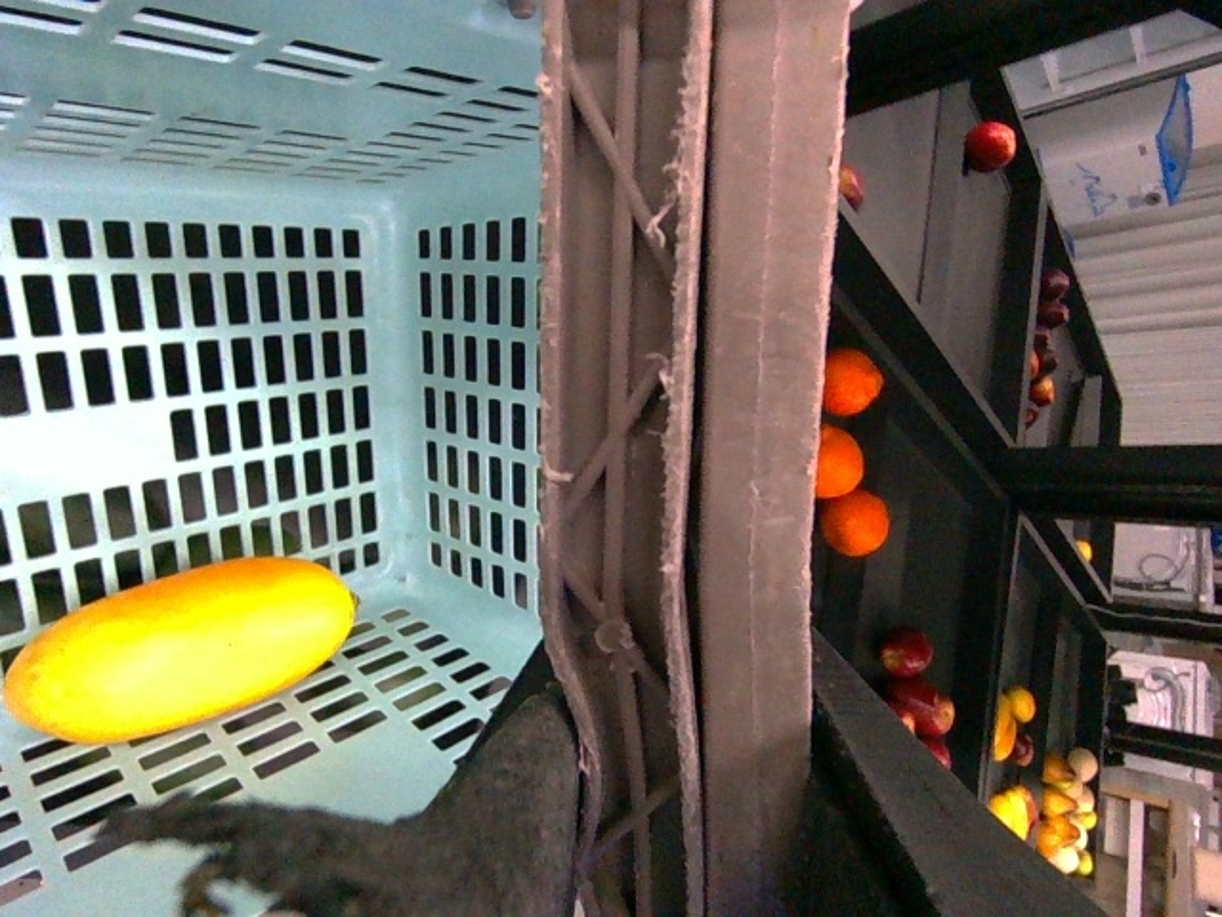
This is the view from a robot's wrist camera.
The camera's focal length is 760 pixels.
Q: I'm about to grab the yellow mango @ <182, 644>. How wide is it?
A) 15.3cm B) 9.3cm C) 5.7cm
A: C)
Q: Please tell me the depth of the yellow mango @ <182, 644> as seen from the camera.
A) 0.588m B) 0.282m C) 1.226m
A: B)
